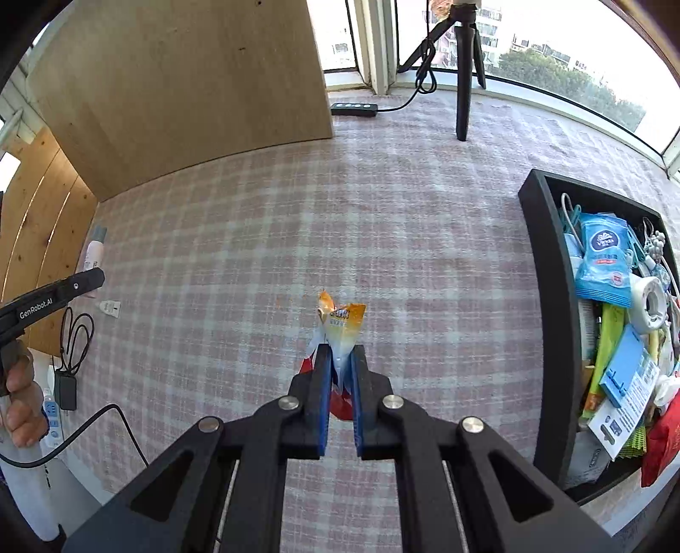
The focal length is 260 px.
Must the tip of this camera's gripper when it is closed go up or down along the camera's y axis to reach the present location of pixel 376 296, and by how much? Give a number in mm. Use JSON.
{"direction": "up", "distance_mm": 27}

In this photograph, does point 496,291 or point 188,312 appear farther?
point 188,312

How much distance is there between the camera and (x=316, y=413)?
0.074m

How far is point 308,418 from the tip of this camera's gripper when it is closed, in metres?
0.058

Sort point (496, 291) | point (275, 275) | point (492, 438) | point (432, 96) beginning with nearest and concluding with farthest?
1. point (492, 438)
2. point (496, 291)
3. point (275, 275)
4. point (432, 96)

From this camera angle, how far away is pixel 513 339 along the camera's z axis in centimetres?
21.0

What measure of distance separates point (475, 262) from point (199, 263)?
1.020 ft

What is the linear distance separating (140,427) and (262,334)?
239mm

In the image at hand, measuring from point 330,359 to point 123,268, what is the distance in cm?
41.1

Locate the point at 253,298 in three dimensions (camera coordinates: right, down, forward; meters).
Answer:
(-0.090, 0.014, 0.262)

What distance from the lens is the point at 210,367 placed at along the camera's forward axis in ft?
0.805

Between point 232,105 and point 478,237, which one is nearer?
point 478,237

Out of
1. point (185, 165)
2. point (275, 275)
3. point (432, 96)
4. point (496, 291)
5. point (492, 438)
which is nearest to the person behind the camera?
point (492, 438)

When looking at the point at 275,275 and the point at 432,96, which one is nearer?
the point at 275,275

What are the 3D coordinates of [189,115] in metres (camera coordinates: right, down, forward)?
(-0.237, -0.266, 0.296)

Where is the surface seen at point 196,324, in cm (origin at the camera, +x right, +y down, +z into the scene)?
(-16.2, 4.4, 26.3)

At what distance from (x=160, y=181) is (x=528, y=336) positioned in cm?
58.5

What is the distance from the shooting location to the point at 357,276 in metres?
0.252

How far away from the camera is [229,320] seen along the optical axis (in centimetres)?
25.9

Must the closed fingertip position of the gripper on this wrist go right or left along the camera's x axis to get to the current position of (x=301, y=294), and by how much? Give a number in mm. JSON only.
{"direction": "left", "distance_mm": 39}

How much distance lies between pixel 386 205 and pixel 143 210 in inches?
15.81

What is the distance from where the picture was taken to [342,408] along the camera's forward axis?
4.36 inches

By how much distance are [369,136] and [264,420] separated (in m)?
0.343

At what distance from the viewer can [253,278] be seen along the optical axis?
269mm

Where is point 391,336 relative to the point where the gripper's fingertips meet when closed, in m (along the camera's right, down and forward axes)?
(0.045, 0.009, 0.102)

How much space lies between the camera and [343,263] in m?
0.258

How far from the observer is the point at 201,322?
0.865 ft
